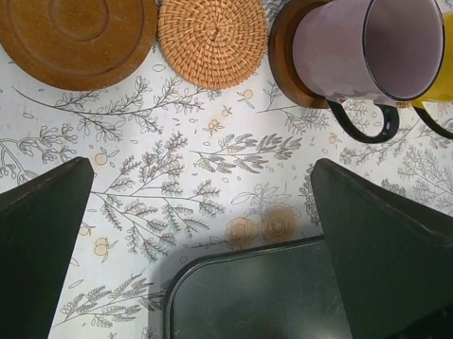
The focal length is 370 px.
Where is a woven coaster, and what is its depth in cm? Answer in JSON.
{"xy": [212, 22], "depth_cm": 29.8}
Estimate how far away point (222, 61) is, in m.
0.30
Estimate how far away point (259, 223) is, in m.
0.34
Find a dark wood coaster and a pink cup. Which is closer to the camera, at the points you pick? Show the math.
Dark wood coaster: pixel (73, 8), depth ~ 25.3 cm
Pink cup: pixel (389, 32), depth ~ 31.8 cm
Depths: 25.3 < 31.8
Closer: dark wood coaster
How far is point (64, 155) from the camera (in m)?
0.26
